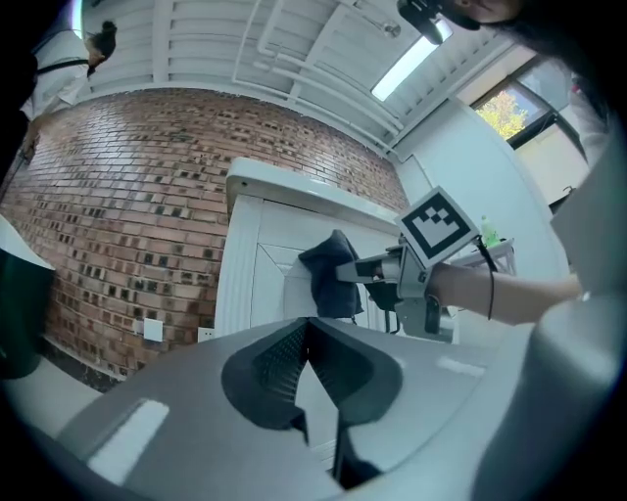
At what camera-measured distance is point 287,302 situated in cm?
22.2

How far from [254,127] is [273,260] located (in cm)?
125.4

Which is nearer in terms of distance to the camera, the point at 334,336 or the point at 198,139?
the point at 334,336

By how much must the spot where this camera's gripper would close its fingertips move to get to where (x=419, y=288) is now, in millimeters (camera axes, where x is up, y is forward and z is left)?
(12, 22, -105)

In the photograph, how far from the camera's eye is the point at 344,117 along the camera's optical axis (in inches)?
60.64

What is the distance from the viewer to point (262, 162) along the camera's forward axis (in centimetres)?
22.7

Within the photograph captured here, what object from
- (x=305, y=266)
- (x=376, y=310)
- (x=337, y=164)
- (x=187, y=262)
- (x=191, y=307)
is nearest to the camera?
(x=305, y=266)

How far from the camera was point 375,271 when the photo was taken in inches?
7.01

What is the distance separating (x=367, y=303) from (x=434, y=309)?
6.79 inches

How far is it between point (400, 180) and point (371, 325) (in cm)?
223.3

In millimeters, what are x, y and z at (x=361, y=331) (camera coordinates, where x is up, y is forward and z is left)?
(-50, 80, -30)

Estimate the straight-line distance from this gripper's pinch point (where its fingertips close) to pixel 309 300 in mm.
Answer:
135

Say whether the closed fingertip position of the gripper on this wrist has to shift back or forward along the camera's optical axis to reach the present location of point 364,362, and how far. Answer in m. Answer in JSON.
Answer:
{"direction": "back", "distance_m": 0.052}

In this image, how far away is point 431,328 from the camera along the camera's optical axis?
0.132 metres

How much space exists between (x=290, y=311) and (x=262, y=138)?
1.205 m

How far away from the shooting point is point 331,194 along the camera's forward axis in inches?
10.91

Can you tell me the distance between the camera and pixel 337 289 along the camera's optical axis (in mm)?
229

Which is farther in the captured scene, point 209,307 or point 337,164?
point 337,164

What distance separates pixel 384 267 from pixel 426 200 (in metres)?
0.091

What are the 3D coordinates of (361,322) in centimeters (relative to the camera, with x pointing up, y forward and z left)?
(-15.0, 27.5, -9.9)

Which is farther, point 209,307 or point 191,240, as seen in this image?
point 191,240

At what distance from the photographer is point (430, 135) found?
4.437ft

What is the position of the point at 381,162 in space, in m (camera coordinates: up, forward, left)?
(1.176, 1.738, -0.943)

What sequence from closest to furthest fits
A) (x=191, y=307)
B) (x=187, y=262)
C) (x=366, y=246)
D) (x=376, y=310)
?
1. (x=376, y=310)
2. (x=366, y=246)
3. (x=191, y=307)
4. (x=187, y=262)

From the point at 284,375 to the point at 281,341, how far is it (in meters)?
0.027

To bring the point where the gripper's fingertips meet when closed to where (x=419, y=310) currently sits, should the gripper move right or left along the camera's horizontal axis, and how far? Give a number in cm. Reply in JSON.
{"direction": "right", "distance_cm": 11.8}

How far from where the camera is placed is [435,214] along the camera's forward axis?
0.394 feet
